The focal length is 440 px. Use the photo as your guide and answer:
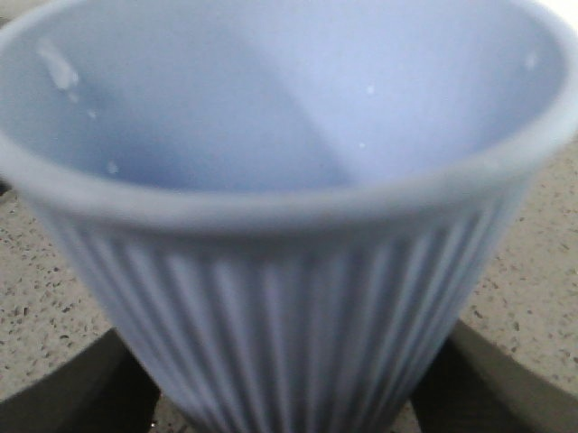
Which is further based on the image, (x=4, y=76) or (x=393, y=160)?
(x=393, y=160)

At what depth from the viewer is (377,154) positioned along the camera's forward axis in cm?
11.1

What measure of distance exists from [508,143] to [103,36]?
0.072 m

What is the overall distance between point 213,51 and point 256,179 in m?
0.036

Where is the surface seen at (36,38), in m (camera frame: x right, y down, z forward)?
(-0.042, -0.028, 0.074)

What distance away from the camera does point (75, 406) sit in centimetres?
6.7

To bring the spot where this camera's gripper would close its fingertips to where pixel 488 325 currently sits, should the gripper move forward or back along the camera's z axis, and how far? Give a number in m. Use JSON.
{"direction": "forward", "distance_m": 0.042}

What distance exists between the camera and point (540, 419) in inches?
2.50

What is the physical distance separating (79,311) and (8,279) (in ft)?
0.126

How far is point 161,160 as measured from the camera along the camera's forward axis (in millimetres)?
102

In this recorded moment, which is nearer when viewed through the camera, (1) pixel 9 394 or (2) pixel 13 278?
(1) pixel 9 394

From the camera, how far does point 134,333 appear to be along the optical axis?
0.225 ft

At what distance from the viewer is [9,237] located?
0.652 feet

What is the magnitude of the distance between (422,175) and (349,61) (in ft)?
0.215

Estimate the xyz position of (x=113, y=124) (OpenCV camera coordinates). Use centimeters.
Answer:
(-3.6, -1.7, 9.0)

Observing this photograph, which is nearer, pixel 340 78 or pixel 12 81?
pixel 12 81

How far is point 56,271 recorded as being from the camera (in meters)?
0.184

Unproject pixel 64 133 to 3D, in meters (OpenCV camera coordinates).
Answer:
(-0.041, -0.013, 0.080)

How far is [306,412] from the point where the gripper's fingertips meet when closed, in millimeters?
43

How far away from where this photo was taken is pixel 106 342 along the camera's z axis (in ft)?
0.286

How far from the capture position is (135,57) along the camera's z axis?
8.8 centimetres

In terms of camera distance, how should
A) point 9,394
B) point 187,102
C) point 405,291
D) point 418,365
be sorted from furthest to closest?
point 9,394 → point 187,102 → point 418,365 → point 405,291

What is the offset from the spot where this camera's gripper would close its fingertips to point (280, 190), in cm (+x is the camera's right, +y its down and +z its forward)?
(-0.4, -3.6, 0.7)

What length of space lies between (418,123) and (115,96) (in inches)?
2.51

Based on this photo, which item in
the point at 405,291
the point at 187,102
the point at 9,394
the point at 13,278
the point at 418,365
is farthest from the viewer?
the point at 13,278

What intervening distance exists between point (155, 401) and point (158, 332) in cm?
4.1

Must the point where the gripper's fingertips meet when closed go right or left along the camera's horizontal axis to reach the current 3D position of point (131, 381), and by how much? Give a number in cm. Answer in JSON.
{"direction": "left", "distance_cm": 3.0}
